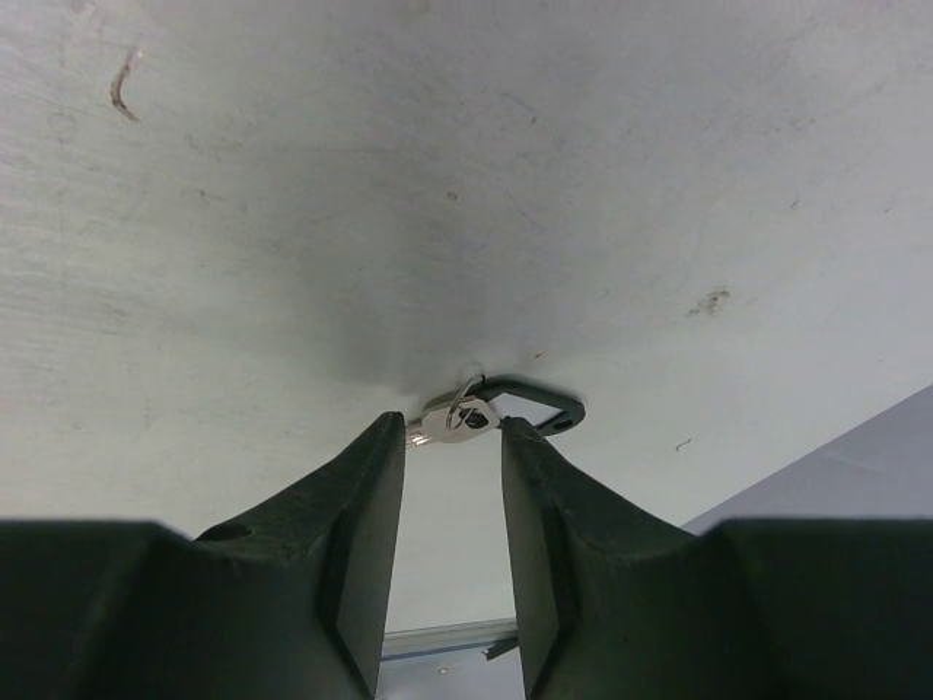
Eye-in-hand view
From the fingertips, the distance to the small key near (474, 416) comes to 26 mm.
